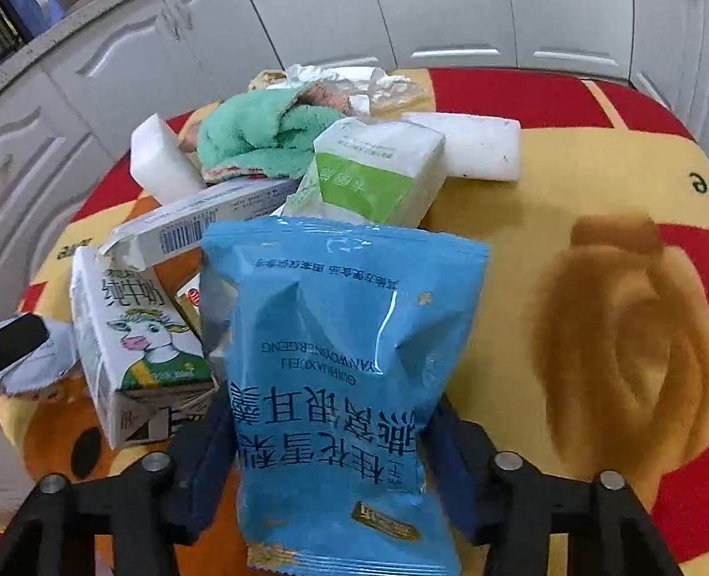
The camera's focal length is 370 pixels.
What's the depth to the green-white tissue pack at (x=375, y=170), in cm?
13.5 cm
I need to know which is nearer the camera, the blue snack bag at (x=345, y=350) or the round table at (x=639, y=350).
The blue snack bag
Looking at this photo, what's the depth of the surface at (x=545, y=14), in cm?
87.8 cm
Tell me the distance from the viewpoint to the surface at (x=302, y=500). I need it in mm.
94 mm
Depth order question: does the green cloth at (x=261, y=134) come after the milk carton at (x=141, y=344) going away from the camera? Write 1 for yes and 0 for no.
1
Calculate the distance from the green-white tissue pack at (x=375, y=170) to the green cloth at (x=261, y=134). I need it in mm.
86 mm
